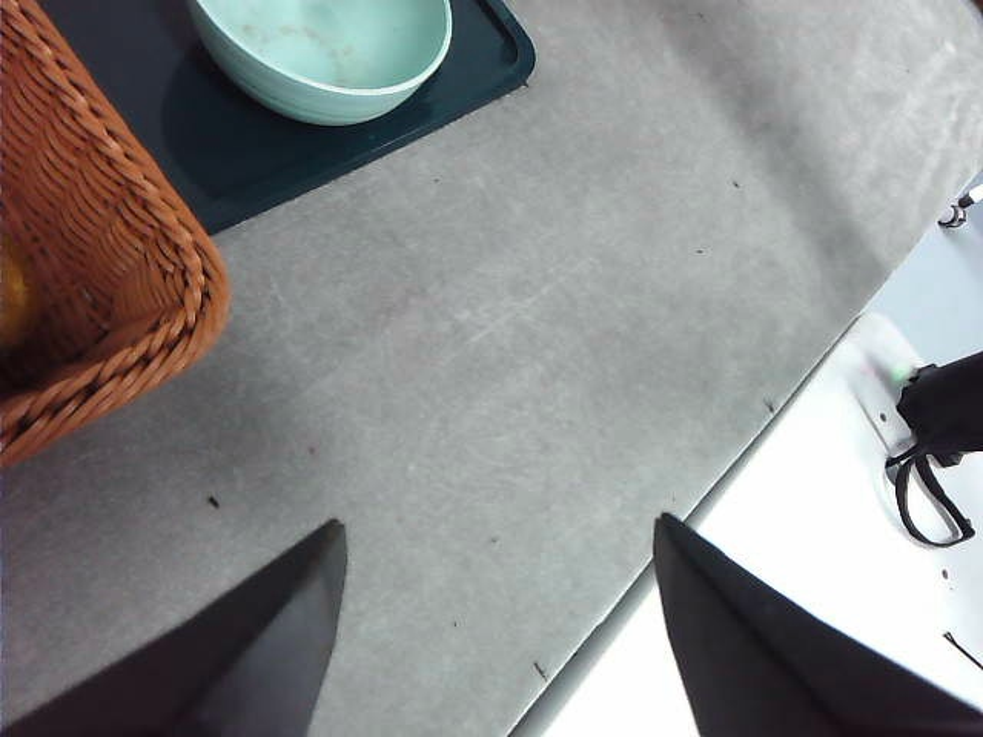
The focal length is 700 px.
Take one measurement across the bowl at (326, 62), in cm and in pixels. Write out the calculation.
True span ≈ 9.8 cm
Edge pixels: (217, 62), (441, 62)
Span in the image = 441 − 217 = 224 px
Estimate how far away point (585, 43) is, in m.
0.465
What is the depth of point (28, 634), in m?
0.238
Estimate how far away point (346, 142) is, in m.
0.354
